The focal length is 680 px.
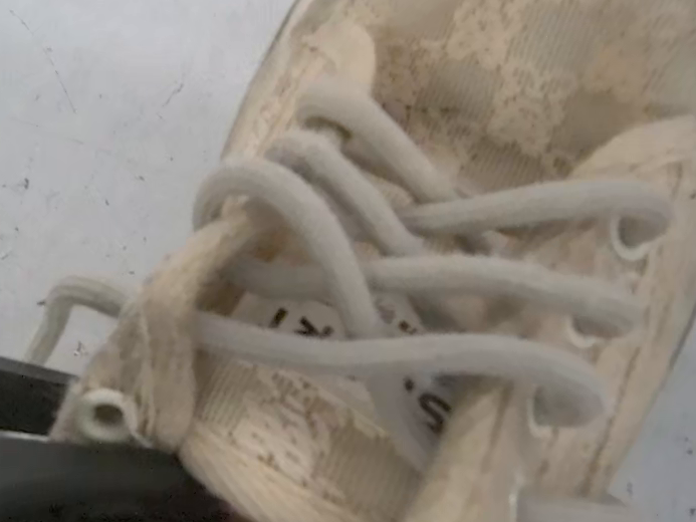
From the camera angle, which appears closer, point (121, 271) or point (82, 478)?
point (82, 478)

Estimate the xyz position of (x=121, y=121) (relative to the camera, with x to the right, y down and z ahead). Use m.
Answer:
(-0.064, -0.036, 0.183)

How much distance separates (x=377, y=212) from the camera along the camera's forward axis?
10.2 cm

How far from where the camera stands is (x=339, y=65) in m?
0.119

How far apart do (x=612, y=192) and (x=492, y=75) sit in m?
0.043

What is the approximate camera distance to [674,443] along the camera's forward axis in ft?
0.519

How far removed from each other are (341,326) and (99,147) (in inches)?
4.41

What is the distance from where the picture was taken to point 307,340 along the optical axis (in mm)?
92

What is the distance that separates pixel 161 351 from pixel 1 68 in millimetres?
143

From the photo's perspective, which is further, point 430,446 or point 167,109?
point 167,109

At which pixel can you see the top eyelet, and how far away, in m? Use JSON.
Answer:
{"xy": [106, 417], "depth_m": 0.089}

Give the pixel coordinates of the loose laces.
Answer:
(410, 276)

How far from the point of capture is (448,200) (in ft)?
0.360

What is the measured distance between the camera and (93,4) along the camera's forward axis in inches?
7.60

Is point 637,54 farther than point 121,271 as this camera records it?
No

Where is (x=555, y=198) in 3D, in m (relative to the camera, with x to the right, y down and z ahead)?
(0.028, -0.008, 0.106)

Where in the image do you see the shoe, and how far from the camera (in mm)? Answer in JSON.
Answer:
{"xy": [493, 77], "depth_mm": 142}

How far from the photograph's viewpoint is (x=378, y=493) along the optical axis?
0.306 feet

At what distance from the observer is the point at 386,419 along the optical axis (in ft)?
0.305

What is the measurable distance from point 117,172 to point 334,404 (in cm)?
11.2
